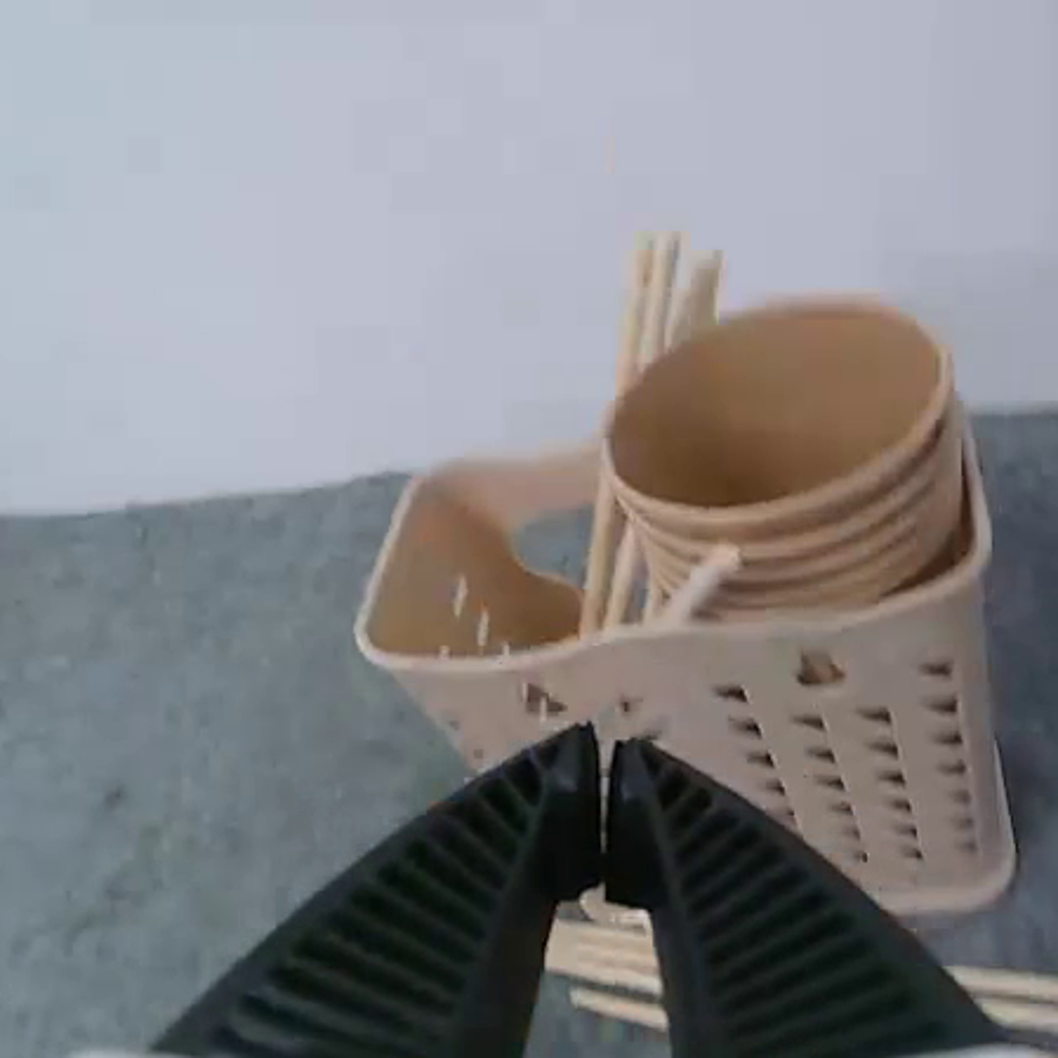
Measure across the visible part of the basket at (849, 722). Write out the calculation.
True span ≈ 13.6 cm
Edges: (408, 692), (985, 671)
Span in the image = sqrt((985 - 408)^2 + (692 - 671)^2) = 577 px
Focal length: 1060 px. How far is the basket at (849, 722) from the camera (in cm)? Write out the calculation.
Depth = focal length * true span / span in the image = 1060 * 13.6 / 577 = 25.0 cm
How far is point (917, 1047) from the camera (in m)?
0.081
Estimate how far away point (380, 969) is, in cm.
8.7
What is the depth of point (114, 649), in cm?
53.5
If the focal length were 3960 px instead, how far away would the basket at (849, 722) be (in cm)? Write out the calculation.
Depth = focal length * true span / span in the image = 3960 * 13.6 / 577 = 93.3 cm
